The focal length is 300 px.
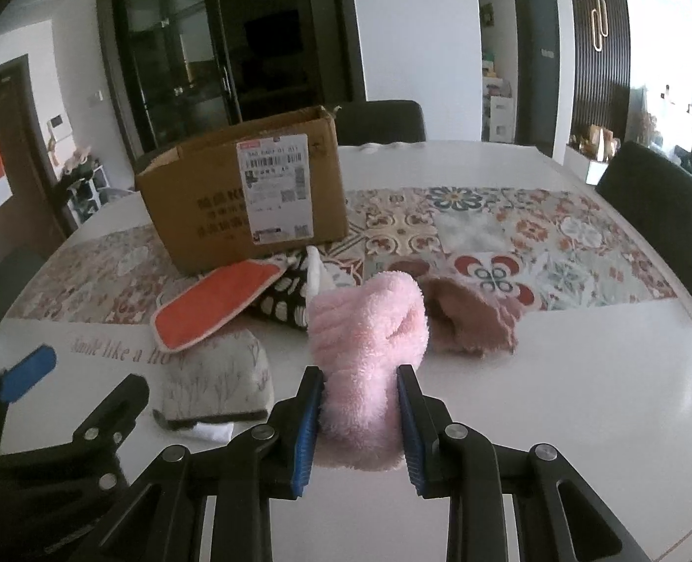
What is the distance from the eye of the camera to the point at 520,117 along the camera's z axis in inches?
109.66

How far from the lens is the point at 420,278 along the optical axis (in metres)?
0.225

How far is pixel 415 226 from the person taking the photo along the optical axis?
0.388 m

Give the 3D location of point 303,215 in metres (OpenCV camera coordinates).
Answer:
(-0.049, -0.076, 0.346)

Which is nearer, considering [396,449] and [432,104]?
[396,449]

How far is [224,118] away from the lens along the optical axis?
1.532 meters

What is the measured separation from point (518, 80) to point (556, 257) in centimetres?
362.6

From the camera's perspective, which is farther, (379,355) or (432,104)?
(432,104)

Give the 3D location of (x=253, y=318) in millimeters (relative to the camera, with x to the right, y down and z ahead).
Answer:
(-93, 37, 295)

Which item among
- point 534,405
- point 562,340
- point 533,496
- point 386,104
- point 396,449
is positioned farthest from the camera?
point 386,104

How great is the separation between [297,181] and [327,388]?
26.7cm

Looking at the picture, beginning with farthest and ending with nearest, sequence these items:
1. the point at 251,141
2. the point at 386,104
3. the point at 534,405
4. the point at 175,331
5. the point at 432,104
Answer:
the point at 432,104
the point at 386,104
the point at 251,141
the point at 175,331
the point at 534,405

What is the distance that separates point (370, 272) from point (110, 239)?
0.638 m

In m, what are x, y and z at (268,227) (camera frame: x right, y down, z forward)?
(-0.091, -0.063, 0.348)

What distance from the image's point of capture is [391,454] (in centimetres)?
8.8

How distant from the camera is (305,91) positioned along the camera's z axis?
1492 mm

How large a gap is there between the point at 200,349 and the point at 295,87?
171.8 cm

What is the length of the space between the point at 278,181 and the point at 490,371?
0.915 feet

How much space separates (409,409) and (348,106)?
0.812m

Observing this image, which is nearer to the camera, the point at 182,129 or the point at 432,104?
the point at 432,104

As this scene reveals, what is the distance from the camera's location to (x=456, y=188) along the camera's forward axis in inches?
18.46

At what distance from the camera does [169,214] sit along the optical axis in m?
0.309

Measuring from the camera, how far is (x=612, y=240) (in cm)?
32.1
